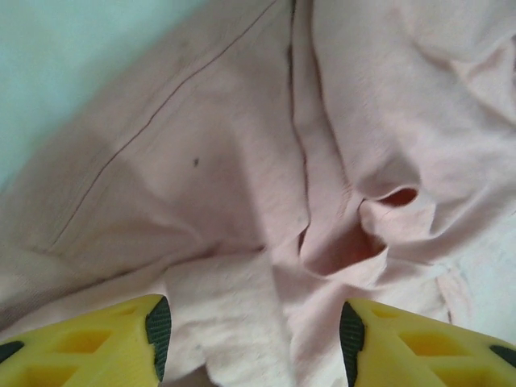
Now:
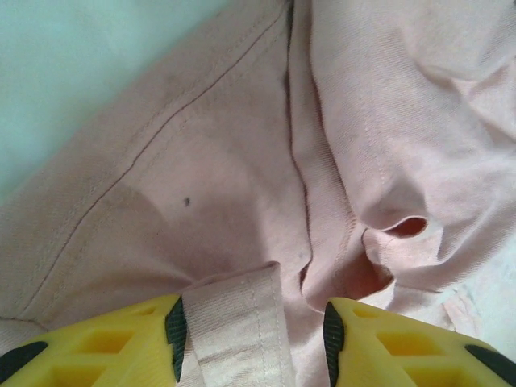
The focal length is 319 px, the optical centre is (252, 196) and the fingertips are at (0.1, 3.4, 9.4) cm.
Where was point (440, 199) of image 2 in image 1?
[435, 176]
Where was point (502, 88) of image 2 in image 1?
[499, 70]
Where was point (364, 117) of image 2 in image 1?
[362, 91]
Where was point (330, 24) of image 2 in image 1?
[331, 2]
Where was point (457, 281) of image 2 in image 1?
[450, 257]
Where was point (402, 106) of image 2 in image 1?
[399, 83]
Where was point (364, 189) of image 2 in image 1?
[360, 160]
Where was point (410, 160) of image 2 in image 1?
[405, 135]
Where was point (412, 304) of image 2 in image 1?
[404, 273]
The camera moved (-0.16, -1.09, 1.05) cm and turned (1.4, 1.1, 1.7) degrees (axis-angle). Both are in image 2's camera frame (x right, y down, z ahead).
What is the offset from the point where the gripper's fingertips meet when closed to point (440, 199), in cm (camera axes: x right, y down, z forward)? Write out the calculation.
Same point in image 1: (435, 176)
Lens distortion: small
Without the rotation = (435, 176) rotated by (-1.4, -1.1, -1.7) degrees = (426, 179)
Parallax in y = 179 - 199 = -20 px
Pixels from centre = 179 - 196 = -17 px
Depth = (focal length · move down - pixels from centre · move ahead) / parallax = (319 · (-1.09) - (-17) · 1.05) / (-20) = (-347.71 - (-17.85)) / (-20) = -329.86 / (-20) = 16.5 cm
Right of the camera ≈ 9.9 cm
Down from the camera ≈ 0.2 cm
Offset = (right, down, depth) - fingertips = (9.9, 0.2, 16.5) - (0.1, 3.4, 9.4) = (9.8, -3.2, 7.1) cm
Between the fingers? no
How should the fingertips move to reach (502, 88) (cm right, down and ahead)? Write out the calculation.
Same point in image 1: (499, 70)
Lens distortion: small
Without the rotation = (499, 70) rotated by (-1.4, -1.1, -1.7) degrees = (483, 74)
Parallax in x = 483 - 502 = -19 px
Pixels from centre = 483 - 252 = 231 px
Depth = (focal length · move right - pixels from centre · move ahead) / parallax = (319 · (-0.16) - 231 · 1.05) / (-19) = (-51.04 - 242.55) / (-19) = -293.59 / (-19) = 15.5 cm
Right of the camera ≈ 12.4 cm
Down from the camera ≈ -5.3 cm
Offset = (right, down, depth) - fingertips = (12.4, -5.3, 15.5) - (0.1, 3.4, 9.4) = (12.3, -8.7, 6.1) cm
Between the fingers? no
